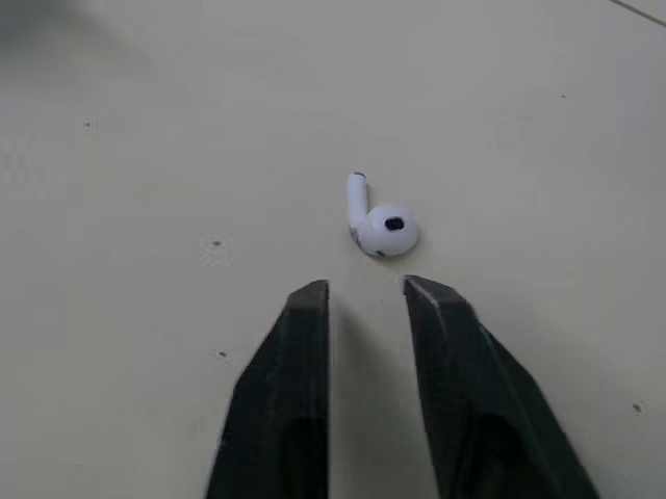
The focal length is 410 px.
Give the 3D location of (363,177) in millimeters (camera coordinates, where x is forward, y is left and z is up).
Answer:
(132, -9, 25)

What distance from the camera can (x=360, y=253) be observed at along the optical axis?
12.3cm

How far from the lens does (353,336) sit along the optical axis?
0.364ft

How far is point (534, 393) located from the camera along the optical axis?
64mm

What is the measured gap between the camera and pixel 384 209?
0.12m

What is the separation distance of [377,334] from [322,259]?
28mm

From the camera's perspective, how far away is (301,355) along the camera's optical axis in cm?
6.8

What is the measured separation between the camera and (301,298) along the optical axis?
82 millimetres

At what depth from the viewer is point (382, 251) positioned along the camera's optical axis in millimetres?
120

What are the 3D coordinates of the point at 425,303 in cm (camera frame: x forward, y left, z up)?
(8.1, -1.8, -1.0)

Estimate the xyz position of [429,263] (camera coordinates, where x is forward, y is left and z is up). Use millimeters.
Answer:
(120, -28, -3)

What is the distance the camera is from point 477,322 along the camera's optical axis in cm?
7.3

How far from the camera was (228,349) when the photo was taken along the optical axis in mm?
106
